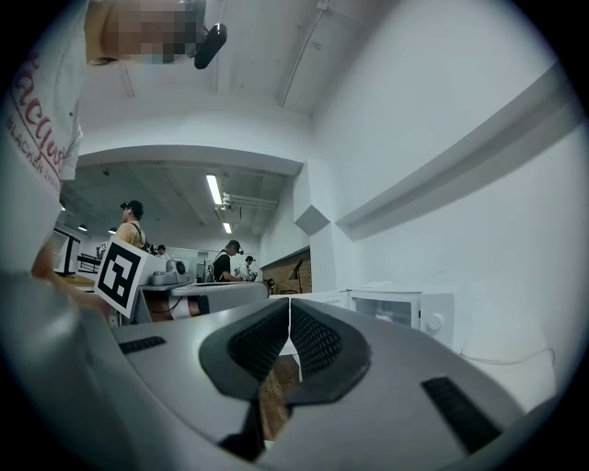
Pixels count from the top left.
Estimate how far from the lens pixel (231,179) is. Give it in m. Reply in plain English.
About 3.16 meters.
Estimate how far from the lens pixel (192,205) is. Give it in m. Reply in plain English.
About 4.47 meters.
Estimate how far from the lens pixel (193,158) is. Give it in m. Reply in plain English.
About 1.12 meters.
